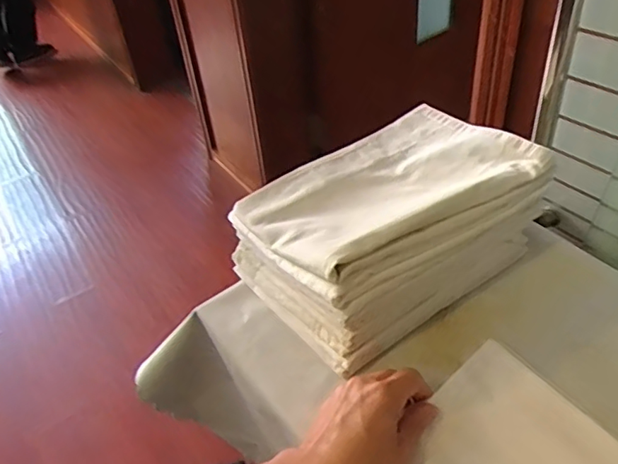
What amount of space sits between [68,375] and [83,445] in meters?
0.179

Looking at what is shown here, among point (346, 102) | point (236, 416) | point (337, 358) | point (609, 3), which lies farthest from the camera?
point (346, 102)

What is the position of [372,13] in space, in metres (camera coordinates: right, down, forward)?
(0.197, -0.679, 1.710)

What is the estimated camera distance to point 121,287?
5.100ft

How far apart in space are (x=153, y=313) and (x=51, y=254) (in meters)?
0.518

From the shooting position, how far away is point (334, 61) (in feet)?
5.810

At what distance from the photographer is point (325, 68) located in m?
1.771

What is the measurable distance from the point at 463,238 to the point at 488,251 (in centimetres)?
6.6

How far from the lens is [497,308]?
1.873ft

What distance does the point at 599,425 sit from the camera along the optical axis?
1.573 feet

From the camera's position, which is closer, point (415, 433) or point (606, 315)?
point (415, 433)

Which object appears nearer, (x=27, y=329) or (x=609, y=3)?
(x=609, y=3)

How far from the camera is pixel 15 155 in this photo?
2.180 meters

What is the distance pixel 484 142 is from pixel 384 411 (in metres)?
0.310

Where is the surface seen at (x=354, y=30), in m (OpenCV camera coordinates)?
(0.142, -0.630, 1.716)

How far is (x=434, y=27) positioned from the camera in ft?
6.109

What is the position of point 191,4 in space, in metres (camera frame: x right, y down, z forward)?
(-0.432, -0.835, 2.018)

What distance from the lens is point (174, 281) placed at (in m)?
1.496

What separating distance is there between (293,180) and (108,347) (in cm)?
104.2

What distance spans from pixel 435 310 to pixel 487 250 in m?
0.082

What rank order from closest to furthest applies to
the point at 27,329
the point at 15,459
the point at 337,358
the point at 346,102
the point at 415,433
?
1. the point at 415,433
2. the point at 337,358
3. the point at 15,459
4. the point at 27,329
5. the point at 346,102

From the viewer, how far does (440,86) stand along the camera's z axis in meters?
1.991

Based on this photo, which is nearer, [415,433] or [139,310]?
[415,433]
